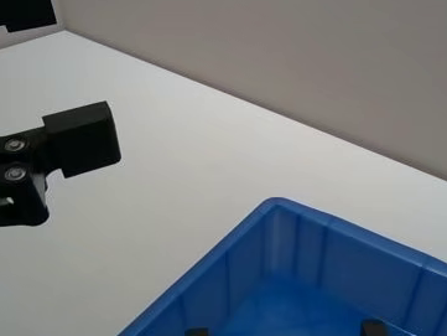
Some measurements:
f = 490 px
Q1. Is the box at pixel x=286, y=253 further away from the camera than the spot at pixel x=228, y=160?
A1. No.

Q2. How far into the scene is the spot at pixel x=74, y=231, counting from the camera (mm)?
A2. 458

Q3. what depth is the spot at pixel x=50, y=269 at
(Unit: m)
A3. 0.419

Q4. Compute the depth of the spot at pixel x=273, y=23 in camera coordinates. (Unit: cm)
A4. 58.5

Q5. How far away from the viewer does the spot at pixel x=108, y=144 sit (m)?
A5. 0.145

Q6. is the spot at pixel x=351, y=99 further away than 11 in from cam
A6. Yes.

